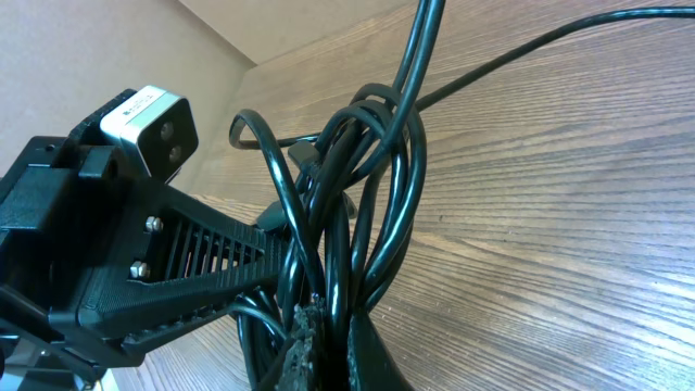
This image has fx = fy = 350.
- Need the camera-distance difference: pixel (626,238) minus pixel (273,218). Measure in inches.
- 3.5 inches
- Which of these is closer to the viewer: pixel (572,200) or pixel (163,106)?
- pixel (163,106)
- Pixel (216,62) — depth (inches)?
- 37.6 inches
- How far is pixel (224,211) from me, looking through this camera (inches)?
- 28.1 inches
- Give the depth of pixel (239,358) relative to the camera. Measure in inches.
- 19.2 inches
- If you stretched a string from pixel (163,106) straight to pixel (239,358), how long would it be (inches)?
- 16.2 inches
